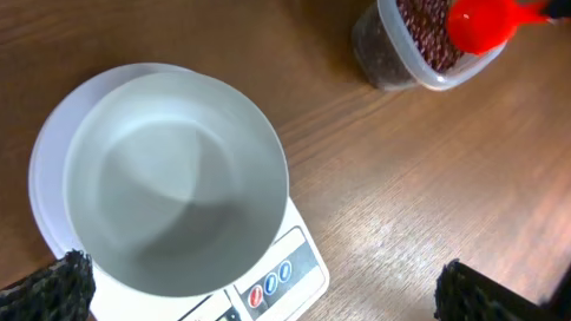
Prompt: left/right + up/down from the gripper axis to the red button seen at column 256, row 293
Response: 1.0 cm to the left; 14.5 cm down

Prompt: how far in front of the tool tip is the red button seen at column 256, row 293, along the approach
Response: 13.0 cm

